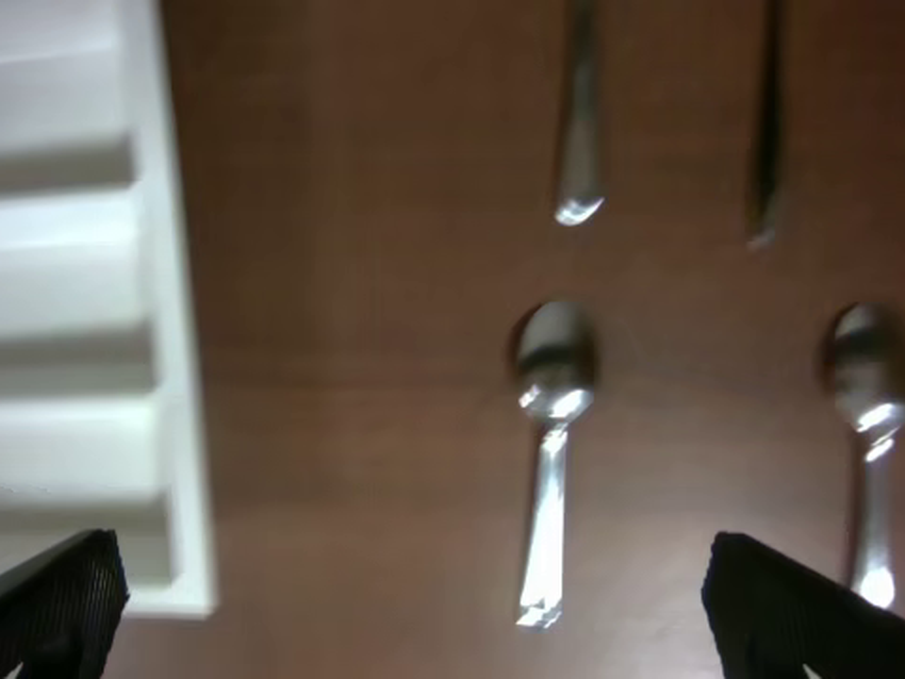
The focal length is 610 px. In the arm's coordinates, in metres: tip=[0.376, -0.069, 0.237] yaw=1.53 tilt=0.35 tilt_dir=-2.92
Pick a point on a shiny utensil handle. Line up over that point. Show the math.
Shiny utensil handle: pixel (540, 596)
Going straight down, the gripper lands at: (451, 358)
Gap right in the picture ~ 0.052 m
Gap up in the picture ~ -0.137 m
Picture right, in the arm's axes = (cos(yaw), sin(yaw)) = (cos(1.53), sin(1.53)) = (0.041, 0.999)
Picture up, in the arm's axes = (-sin(yaw), cos(yaw)) = (-0.999, 0.041)
Move = gap right * picture right + gap up * picture up = 0.052 * (0.041, 0.999) + (-0.137) * (-0.999, 0.041) = (0.139, 0.046) m
New position = tip + move = (0.376, -0.069) + (0.139, 0.046) = (0.515, -0.023) m
Length of the move = sqrt(0.139**2 + 0.046**2) = 0.146 m
Already lined up (within 0.02 m)? 0.146 >= 0.02, so no
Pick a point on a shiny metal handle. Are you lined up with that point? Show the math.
Shiny metal handle: pixel (583, 195)
Going straight down, the gripper lands at: (451, 358)
Gap right in the picture ~ 0.068 m
Gap up in the picture ~ 0.088 m
Picture right, in the arm's axes = (cos(yaw), sin(yaw)) = (cos(1.53), sin(1.53)) = (0.041, 0.999)
Picture up, in the arm's axes = (-sin(yaw), cos(yaw)) = (-0.999, 0.041)
Move = gap right * picture right + gap up * picture up = 0.068 * (0.041, 0.999) + 0.088 * (-0.999, 0.041) = (-0.085, 0.072) m
New position = tip + move = (0.376, -0.069) + (-0.085, 0.072) = (0.291, 0.003) m
Length of the move = sqrt((-0.085)**2 + 0.072**2) = 0.111 m
Lined up (within 0.02 m)? 0.111 >= 0.02, so no
